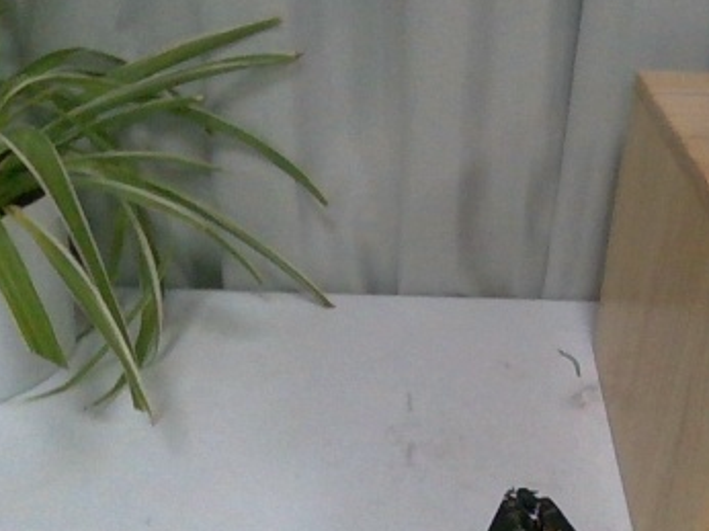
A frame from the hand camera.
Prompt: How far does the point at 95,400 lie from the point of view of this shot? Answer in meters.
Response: 0.552m

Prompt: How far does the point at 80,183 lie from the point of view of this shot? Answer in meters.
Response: 0.502m

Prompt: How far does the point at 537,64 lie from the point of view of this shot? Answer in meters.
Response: 0.557m

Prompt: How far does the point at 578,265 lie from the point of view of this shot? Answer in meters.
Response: 0.632m

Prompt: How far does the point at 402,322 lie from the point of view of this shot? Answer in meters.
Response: 0.633m

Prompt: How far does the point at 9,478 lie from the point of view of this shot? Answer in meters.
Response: 0.489m

